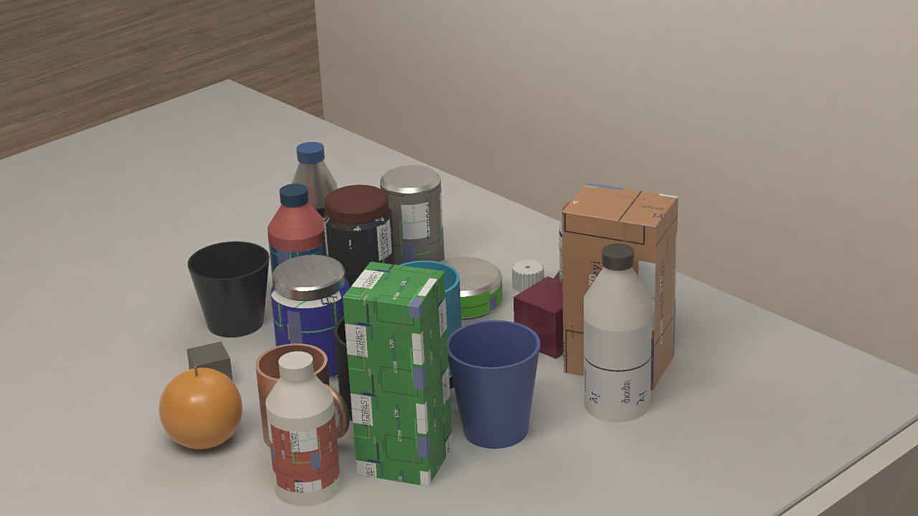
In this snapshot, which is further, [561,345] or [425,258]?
[425,258]

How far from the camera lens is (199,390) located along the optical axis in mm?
1626

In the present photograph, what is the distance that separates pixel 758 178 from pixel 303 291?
60.8cm

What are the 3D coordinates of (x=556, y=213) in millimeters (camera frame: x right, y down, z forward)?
(129, -60, 2323)

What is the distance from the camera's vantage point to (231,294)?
1808 mm

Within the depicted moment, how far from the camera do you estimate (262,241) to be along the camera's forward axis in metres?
2.035

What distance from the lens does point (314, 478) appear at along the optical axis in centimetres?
156.2

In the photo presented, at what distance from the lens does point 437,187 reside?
6.176ft

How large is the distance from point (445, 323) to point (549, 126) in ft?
2.425

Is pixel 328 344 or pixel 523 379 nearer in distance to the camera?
pixel 523 379

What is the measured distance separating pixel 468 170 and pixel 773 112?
1.866 ft

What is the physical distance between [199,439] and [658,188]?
30.16 inches

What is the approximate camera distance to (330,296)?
5.652 feet

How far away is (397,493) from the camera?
1.587 metres

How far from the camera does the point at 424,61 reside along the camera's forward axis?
95.21 inches

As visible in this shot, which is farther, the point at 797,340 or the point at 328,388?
the point at 797,340

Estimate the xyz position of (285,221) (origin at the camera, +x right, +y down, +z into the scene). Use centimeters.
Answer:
(-18.2, -3.9, 182.6)
